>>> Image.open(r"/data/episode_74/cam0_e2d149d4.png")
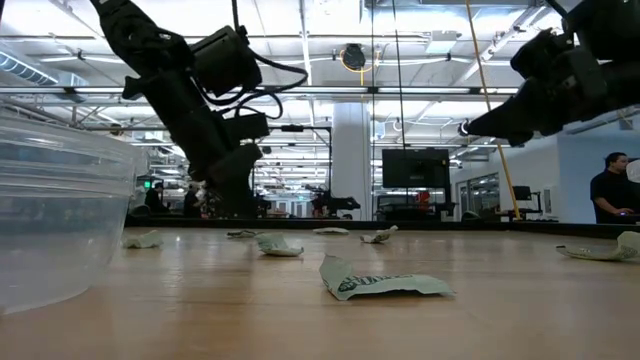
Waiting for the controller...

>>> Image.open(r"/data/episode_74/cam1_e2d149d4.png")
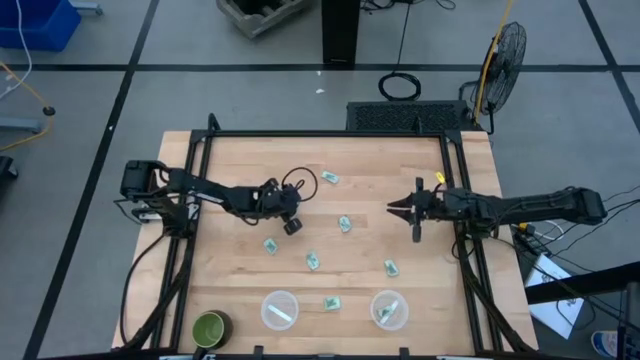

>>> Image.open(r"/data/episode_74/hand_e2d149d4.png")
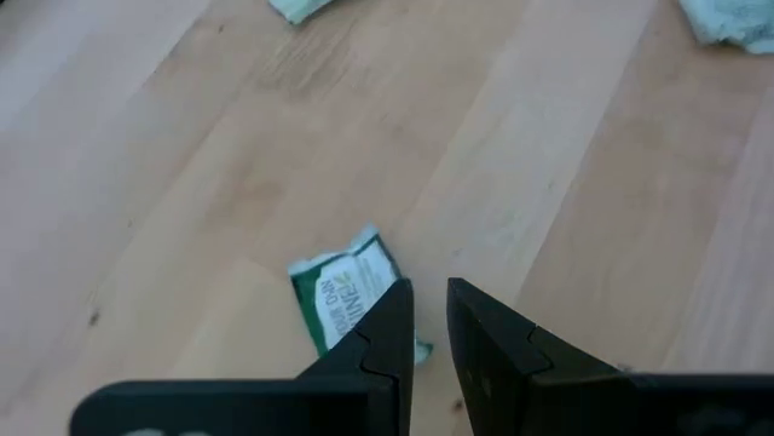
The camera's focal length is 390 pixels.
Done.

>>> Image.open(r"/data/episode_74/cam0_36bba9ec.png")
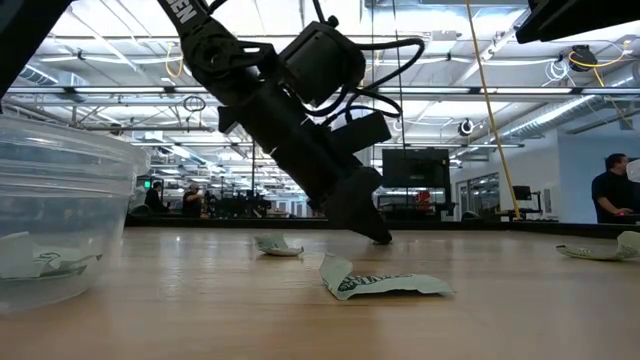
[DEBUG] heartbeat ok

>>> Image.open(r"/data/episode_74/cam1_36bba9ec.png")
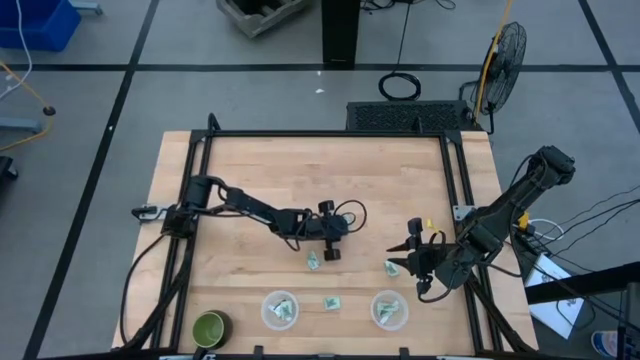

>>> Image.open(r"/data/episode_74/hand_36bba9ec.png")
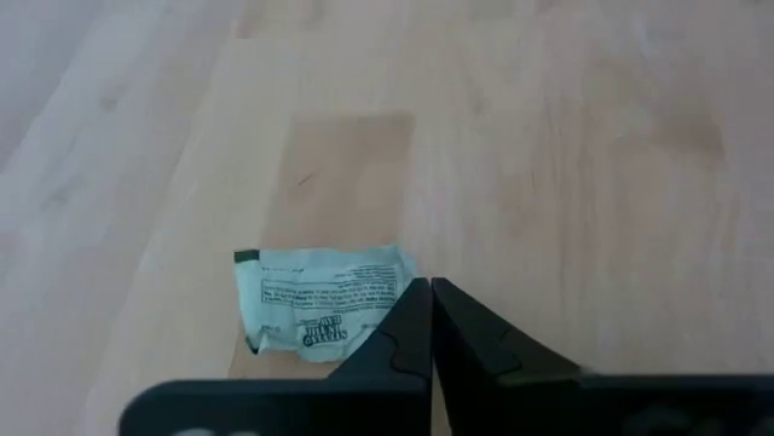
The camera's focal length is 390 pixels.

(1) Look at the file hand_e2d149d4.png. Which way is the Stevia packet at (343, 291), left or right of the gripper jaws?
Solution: Left.
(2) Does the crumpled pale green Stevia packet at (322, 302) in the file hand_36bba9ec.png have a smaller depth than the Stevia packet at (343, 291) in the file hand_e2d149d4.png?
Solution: Yes.
